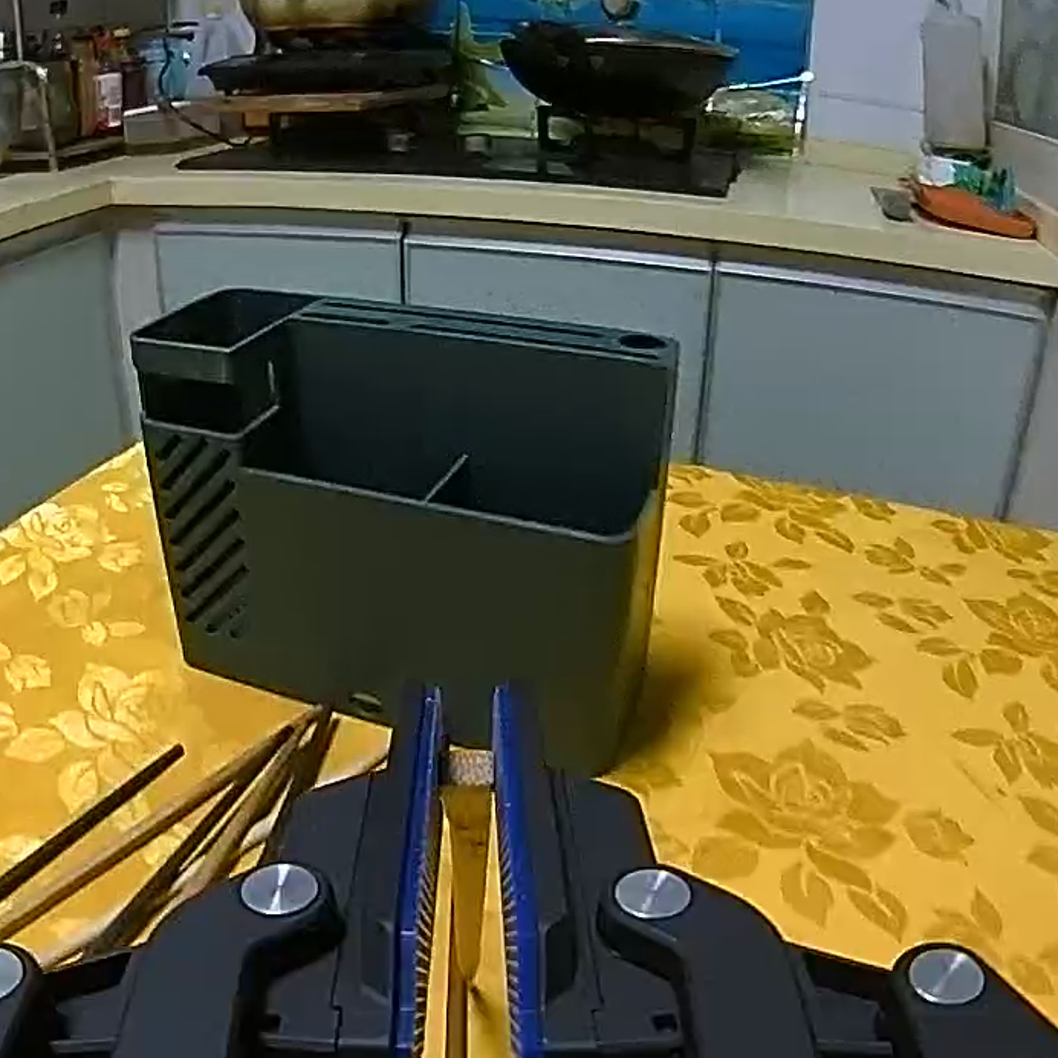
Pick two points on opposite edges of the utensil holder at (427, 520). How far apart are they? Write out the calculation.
True size ≈ 16.5 cm
Edge pixels: (370, 701), (415, 307)
Apparent size = √((415 - 370)² + (701 - 307)²) = 397 px
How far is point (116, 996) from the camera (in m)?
0.068
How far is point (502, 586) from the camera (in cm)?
34.2
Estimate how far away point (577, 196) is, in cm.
100.2
